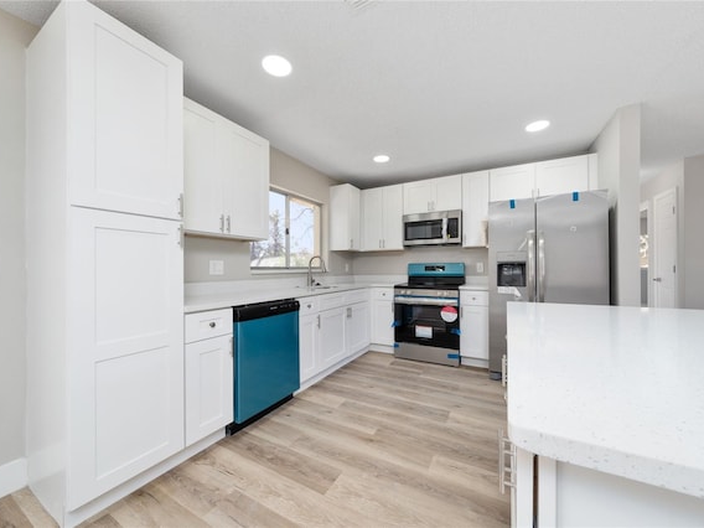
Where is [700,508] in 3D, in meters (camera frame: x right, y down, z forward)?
(0.46, 0.32, 0.37)

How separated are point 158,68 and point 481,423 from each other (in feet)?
9.70

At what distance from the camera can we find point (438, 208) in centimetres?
364

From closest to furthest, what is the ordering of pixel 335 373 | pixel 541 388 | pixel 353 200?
pixel 541 388
pixel 335 373
pixel 353 200

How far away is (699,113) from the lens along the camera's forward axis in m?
2.40

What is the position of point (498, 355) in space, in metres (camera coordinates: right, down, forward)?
(1.50, 0.92, 2.90)

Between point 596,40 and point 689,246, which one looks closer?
point 596,40

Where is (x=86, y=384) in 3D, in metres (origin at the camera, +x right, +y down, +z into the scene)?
(-1.15, 0.52, 1.28)

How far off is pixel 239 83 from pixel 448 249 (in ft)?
9.80

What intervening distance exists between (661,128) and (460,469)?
139 inches

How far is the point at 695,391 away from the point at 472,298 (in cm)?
278

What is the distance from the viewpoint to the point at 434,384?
8.93 ft

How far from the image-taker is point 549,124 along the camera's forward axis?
8.26ft

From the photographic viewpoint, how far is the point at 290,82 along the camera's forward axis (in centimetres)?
201

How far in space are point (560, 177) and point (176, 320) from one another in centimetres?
362

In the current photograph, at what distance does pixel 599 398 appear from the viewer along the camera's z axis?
491 millimetres

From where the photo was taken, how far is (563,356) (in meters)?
0.71

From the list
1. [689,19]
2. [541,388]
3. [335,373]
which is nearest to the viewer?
[541,388]

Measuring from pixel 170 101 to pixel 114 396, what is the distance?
1531mm

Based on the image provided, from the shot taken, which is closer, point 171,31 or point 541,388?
point 541,388

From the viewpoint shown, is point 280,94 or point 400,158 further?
point 400,158

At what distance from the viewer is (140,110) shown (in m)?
1.49

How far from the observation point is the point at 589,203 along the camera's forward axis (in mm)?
2489
